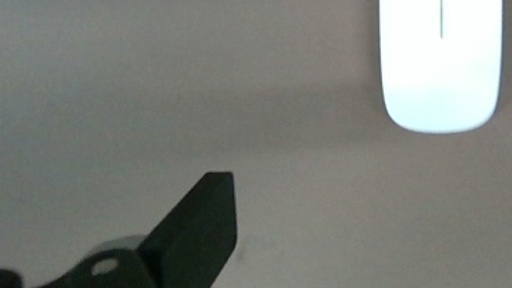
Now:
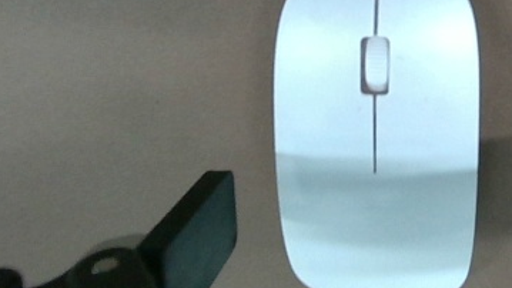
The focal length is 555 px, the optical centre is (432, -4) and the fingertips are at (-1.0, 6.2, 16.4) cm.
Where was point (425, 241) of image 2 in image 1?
[470, 83]
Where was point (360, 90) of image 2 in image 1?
out of view
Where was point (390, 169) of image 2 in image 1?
[450, 36]
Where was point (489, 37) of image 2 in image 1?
out of view
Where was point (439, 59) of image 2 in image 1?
out of view
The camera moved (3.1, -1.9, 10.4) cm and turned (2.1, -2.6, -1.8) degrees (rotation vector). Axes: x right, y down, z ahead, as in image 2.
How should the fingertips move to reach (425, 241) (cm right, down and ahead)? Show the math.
Same point in image 1: (470, 83)
Lens distortion: small
Corrected for the turn = (470, 83) rotated by (-2.1, 2.6, 1.8) degrees = (493, 106)
Shift in y = 106 - 241 = -135 px
Pixels from centre = 106 - (-4) = 110 px
Depth = (focal length × move down - pixels from centre × move ahead) / shift = (555 × (-1.9) - 110 × 10.4) / (-135) = (-1054.5 - 1144) / (-135) = -2198.5 / (-135) = 16.3 cm
Right of the camera = (x - centre x) × depth / focal length = (425 - 432) × 16.3 / 555 = -0.2 cm
Down from the camera = (y - centre y) × depth / focal length = (241 - (-4)) × 16.3 / 555 = 7.2 cm
From the fingertips = (right, down, depth) - fingertips = (-0.2, 7.2, 16.3) - (-1.0, 6.2, 16.4) = (0.8, 1.0, -0.1) cm
Between the fingers? yes
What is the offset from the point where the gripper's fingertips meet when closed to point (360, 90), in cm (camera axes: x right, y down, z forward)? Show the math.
Same point in image 1: out of view, so can't triangulate
Depth ≈ 14.6 cm
Right of the camera = (x - centre x) × depth / focal length = (360 - 432) × 14.6 / 555 = -1.9 cm
Down from the camera = (y - centre y) × depth / focal length = (90 - (-4)) × 14.6 / 555 = 2.5 cm
From the fingertips = (right, down, depth) - fingertips = (-1.9, 2.5, 14.6) - (-1.0, 6.2, 16.4) = (-0.9, -3.7, -1.8) cm
Between the fingers? no
